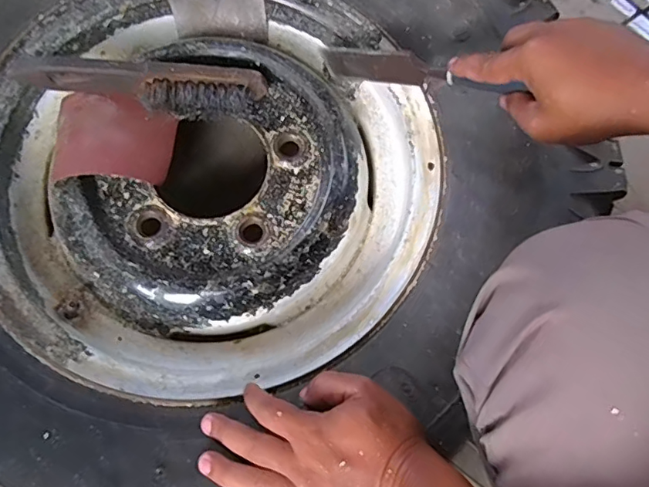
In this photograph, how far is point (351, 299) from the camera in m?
0.471

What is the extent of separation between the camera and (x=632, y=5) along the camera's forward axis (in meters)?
0.803

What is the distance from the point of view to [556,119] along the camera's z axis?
33.9 cm

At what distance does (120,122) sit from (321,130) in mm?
193

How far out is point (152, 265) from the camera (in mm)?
457

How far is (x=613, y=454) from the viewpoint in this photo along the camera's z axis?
0.207 meters

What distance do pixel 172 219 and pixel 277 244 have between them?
10.2cm

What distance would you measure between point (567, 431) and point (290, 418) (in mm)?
190

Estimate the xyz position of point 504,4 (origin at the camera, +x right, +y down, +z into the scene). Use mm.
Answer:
(182, -242, 518)

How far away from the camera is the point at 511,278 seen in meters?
0.254

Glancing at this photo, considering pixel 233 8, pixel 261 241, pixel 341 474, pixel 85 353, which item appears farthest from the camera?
pixel 233 8

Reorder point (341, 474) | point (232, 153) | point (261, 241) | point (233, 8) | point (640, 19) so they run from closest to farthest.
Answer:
point (341, 474) < point (261, 241) < point (233, 8) < point (232, 153) < point (640, 19)

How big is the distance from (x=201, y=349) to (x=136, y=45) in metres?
0.343

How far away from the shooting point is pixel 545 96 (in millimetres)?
339

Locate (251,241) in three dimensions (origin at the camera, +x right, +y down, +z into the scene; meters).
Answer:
(-0.070, -0.001, 0.475)

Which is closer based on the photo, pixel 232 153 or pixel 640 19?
pixel 232 153

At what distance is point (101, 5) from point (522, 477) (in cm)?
55.9

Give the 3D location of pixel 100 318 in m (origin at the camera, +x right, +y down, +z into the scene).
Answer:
(-0.209, 0.070, 0.463)

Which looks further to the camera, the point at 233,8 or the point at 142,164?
the point at 233,8

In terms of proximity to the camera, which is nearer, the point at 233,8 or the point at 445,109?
the point at 445,109

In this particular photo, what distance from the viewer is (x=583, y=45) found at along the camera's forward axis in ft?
1.065

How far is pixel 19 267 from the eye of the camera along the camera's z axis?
453mm

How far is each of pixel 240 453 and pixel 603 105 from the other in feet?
1.091
